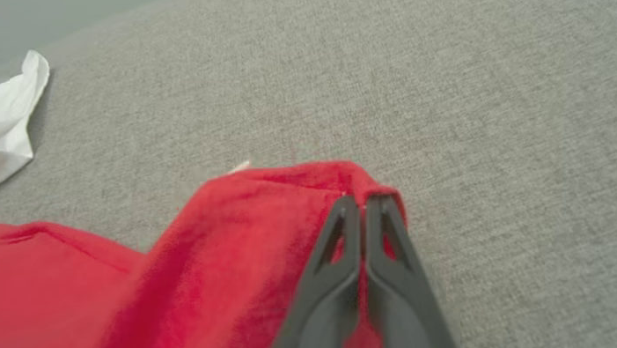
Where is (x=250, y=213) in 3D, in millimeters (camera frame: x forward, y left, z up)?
(123, 16, -11)

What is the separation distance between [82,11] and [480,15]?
636 millimetres

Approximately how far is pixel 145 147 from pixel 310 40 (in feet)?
0.299

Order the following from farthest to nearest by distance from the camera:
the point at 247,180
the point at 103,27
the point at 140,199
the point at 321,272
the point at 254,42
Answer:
the point at 103,27 > the point at 254,42 > the point at 140,199 > the point at 247,180 > the point at 321,272

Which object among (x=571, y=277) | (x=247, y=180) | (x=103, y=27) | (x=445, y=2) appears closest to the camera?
(x=571, y=277)

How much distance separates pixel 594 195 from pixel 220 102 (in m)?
0.153

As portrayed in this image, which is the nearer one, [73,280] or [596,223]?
[596,223]

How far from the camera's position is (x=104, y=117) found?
22.9 cm

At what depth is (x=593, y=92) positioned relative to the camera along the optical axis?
0.141 m

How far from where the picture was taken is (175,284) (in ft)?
0.409

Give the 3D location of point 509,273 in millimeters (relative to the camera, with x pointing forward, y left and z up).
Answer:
(114, -55, -27)

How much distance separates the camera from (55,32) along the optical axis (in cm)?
66.8

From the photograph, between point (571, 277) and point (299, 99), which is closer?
point (571, 277)

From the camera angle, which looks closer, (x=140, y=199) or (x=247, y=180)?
(x=247, y=180)

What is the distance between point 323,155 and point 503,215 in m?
0.066

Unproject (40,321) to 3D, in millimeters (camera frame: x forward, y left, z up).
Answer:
(147, 86, -48)

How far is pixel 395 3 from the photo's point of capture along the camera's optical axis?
214mm

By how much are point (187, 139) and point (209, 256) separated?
0.082 m

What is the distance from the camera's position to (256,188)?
12.8 cm

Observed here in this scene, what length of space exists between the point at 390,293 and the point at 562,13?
0.524 ft

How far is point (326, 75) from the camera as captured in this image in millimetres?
192

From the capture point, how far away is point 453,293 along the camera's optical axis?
11.6 centimetres

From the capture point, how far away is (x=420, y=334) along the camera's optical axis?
64 mm
